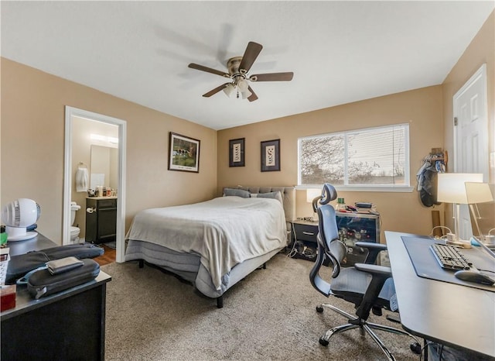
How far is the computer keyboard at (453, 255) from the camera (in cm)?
125.9
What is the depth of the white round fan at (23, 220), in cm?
151.7
